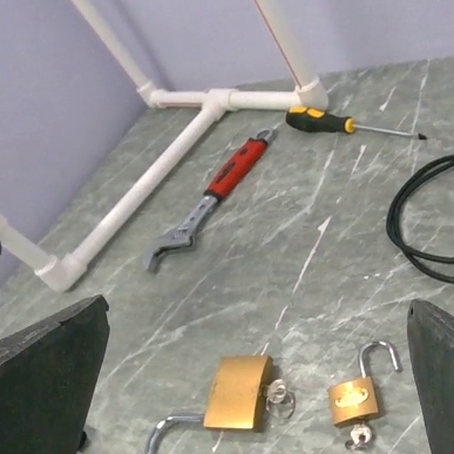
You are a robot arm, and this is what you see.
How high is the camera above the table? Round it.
The camera is at 37 centimeters.

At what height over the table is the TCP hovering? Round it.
The drop is 26 centimeters.

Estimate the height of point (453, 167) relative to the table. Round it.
Its height is 0 centimeters.

